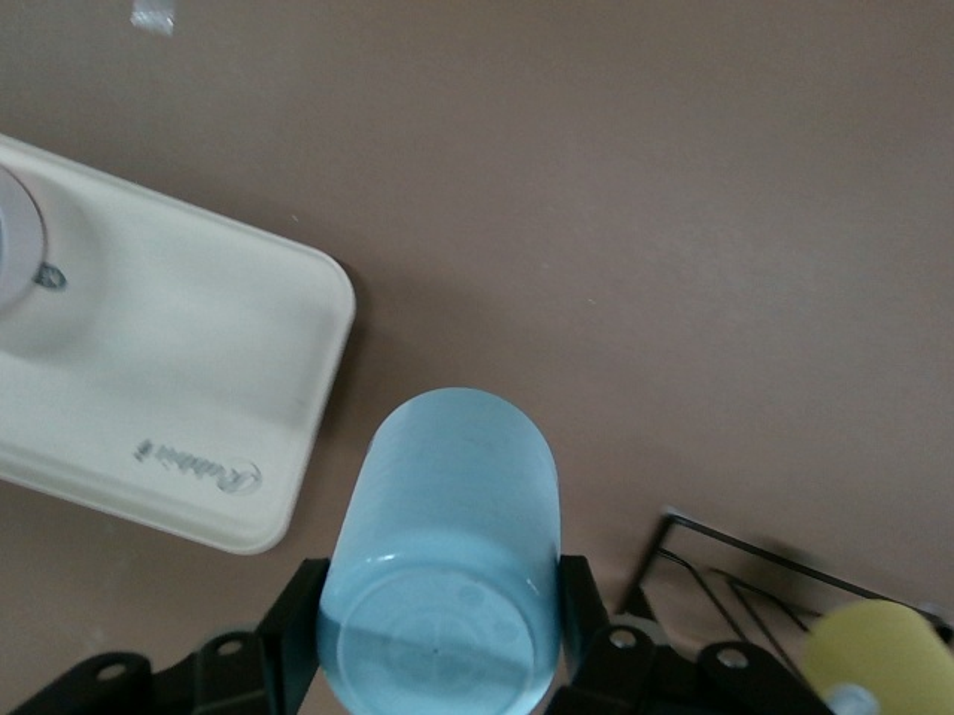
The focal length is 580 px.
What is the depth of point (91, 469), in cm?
40.2
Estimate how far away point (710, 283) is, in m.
0.379
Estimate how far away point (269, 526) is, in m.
0.410
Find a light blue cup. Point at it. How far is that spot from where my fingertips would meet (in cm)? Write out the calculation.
Where the fingertips would meet: at (445, 582), depth ≈ 16.4 cm
Light blue cup: at (438, 618), depth ≈ 12.8 cm
Forward = object depth − fingertip depth = 12.8 − 16.4 = -3.6 cm
Right of the fingertips ≈ 0.1 cm
Down from the fingertips ≈ -0.5 cm
Total distance = √(forward² + right² + down²) = √((-3.6)² + 0.1² + (-0.5)²) = 3.6 cm
